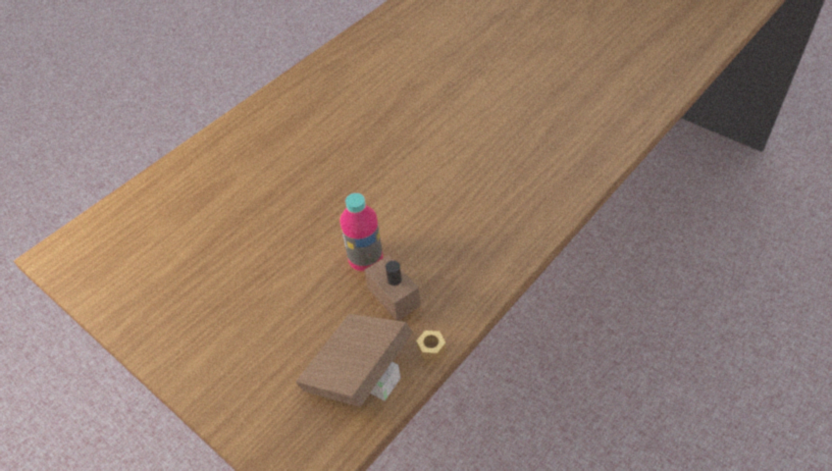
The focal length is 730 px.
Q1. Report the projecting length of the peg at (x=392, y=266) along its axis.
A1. roughly 1.4 inches

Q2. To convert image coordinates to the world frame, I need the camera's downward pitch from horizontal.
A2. roughly 50 deg

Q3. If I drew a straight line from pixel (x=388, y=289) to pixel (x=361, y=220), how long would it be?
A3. roughly 4.6 inches

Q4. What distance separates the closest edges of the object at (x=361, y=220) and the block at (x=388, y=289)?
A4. roughly 1.0 inches

